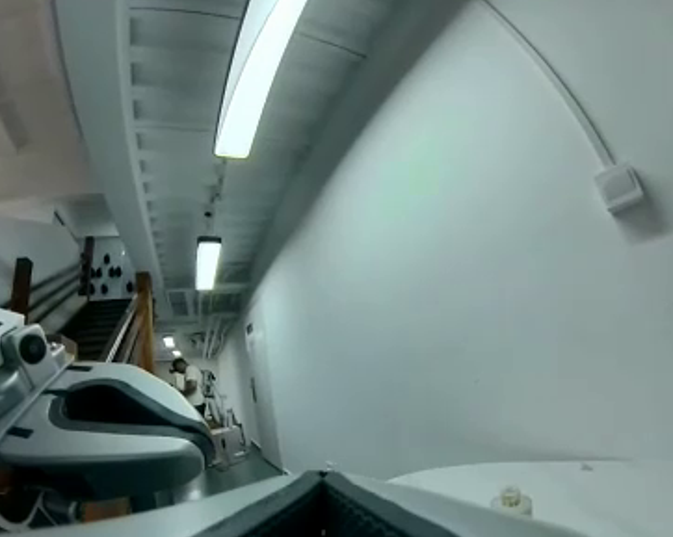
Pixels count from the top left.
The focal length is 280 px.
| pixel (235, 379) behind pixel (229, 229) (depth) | 1.63 meters |
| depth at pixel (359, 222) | 1.43 meters |
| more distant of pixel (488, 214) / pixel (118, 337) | Pixel (118, 337) |
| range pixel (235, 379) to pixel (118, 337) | 3.45 meters |
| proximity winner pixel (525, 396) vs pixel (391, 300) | Pixel (525, 396) |
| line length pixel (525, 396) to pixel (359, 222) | 1.06 meters |
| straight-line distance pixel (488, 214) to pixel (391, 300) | 0.53 meters |
